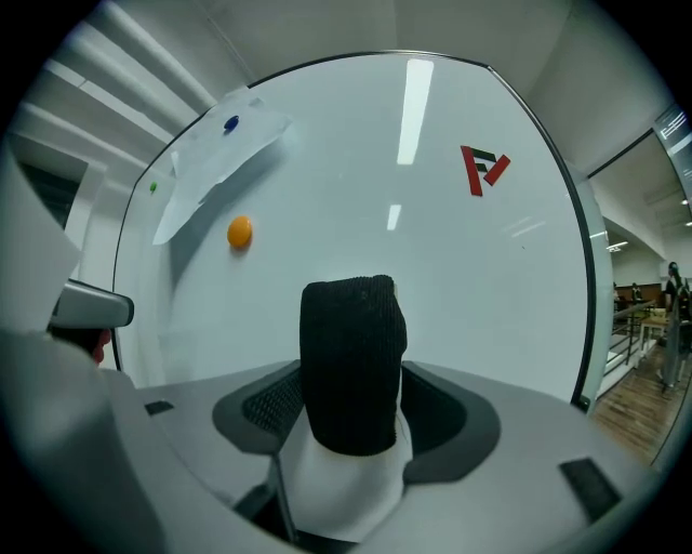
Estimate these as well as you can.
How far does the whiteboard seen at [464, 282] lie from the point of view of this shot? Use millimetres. 101 millimetres
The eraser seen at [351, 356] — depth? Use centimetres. 8.1 centimetres
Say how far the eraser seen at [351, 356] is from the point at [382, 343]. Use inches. 0.7 inches
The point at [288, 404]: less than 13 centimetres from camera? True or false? True
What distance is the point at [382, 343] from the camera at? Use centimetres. 8.0 centimetres
